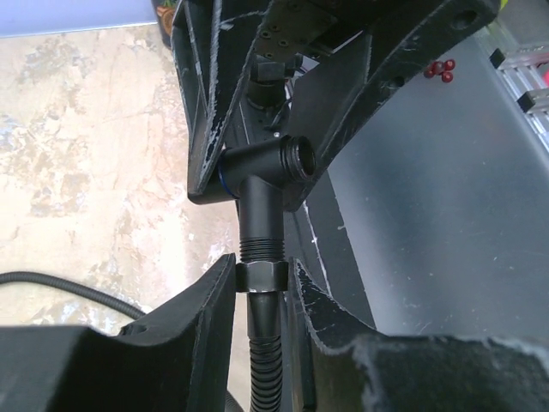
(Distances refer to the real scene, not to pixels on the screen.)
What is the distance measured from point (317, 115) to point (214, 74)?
56 mm

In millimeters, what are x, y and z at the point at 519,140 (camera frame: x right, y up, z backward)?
(424, 121, -586)

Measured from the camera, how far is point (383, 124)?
579 millimetres

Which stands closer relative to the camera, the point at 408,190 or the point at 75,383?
the point at 75,383

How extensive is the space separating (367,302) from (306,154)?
352mm

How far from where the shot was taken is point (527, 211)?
0.526m

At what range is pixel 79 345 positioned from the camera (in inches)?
1.38

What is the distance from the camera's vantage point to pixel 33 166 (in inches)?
20.20

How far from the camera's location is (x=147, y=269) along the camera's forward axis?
45.9 centimetres

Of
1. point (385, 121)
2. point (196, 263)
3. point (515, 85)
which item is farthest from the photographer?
point (515, 85)

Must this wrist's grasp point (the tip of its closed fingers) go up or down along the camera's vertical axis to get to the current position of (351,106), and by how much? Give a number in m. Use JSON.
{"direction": "up", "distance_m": 0.067}

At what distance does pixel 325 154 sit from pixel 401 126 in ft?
1.583

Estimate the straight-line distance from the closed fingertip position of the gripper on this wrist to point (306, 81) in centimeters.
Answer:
9.8

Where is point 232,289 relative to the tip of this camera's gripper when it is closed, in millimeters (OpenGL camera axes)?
(-9, -5, 25)

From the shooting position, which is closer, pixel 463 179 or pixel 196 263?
pixel 196 263

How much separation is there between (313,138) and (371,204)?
37.7 cm

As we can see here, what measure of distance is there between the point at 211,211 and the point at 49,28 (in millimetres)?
539

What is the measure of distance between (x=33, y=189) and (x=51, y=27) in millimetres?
392

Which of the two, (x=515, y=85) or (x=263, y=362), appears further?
(x=515, y=85)

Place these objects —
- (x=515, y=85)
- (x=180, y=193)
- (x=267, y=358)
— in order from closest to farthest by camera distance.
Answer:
1. (x=267, y=358)
2. (x=180, y=193)
3. (x=515, y=85)

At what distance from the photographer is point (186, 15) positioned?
0.142 metres

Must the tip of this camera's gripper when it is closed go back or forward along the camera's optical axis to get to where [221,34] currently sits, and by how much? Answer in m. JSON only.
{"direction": "back", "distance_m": 0.035}

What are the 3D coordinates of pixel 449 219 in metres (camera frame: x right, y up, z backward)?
(0.259, -0.016, -0.510)

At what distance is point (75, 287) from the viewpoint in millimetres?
436

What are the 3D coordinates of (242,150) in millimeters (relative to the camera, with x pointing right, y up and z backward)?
(-17, 27, -154)

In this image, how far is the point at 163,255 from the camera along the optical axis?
1.535ft

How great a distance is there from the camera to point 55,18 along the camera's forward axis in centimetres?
65.9
